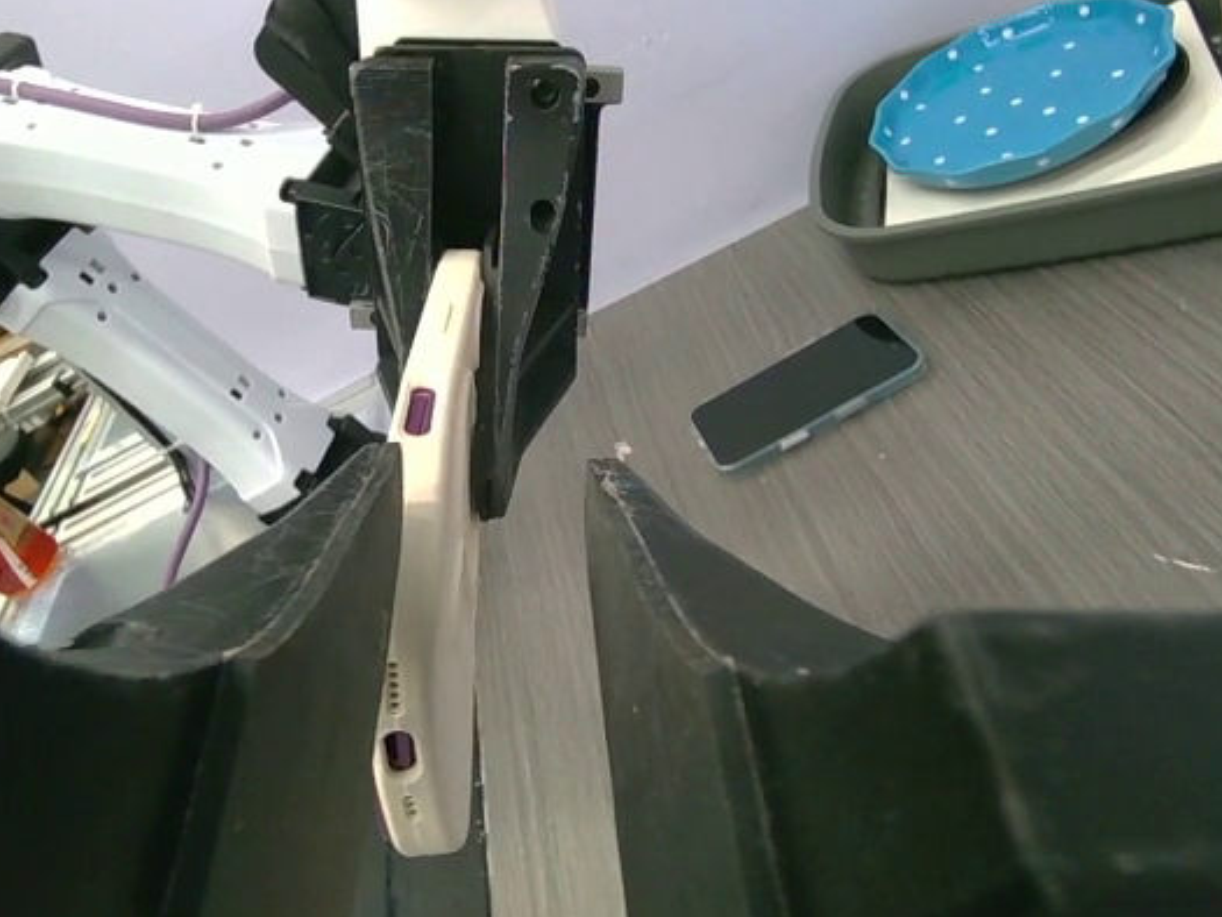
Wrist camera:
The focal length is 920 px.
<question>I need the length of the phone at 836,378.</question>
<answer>14.6 centimeters</answer>
